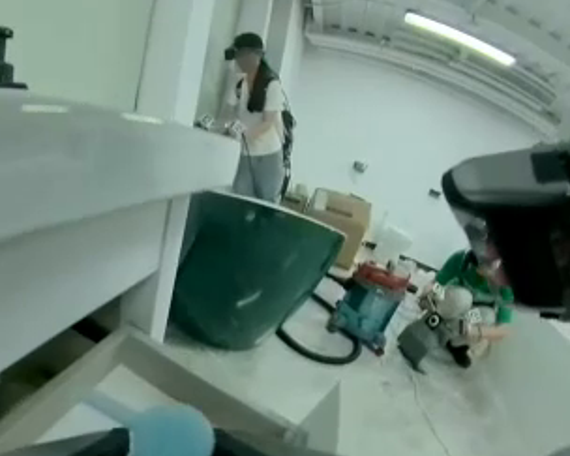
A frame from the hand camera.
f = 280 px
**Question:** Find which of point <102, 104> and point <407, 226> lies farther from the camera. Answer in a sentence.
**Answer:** Between point <102, 104> and point <407, 226>, the one lying at greater depth is point <407, 226>.

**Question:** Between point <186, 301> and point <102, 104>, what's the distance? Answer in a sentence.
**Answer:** A string stretched from point <186, 301> to point <102, 104> would measure 80 centimetres.

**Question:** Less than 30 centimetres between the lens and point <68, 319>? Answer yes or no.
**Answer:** Yes.

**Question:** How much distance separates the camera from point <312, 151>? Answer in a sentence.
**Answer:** Along the camera's viewing axis, point <312, 151> is 387 centimetres out.

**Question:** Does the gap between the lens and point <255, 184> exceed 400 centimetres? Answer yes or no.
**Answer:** No.

